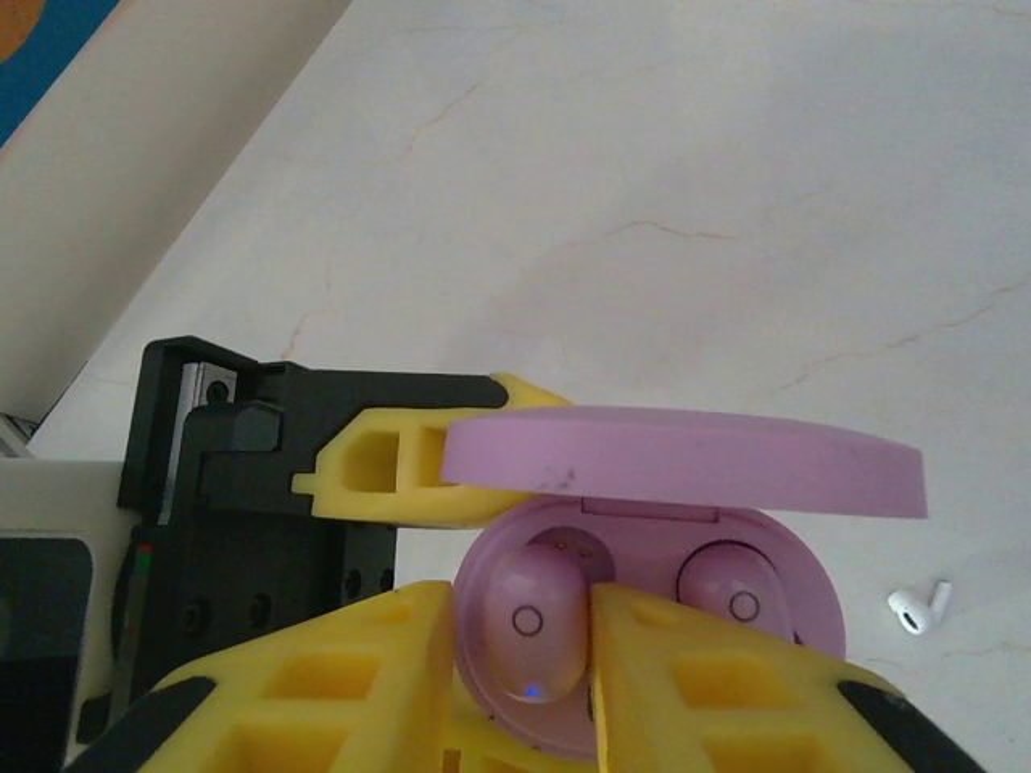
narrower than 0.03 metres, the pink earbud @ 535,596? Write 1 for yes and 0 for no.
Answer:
1
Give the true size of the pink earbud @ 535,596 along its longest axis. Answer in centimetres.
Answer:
2.1 centimetres
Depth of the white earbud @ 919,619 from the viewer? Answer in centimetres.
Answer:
31.2 centimetres
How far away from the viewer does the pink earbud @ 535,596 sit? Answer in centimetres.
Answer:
8.4 centimetres
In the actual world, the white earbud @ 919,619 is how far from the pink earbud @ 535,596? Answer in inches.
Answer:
12.5 inches
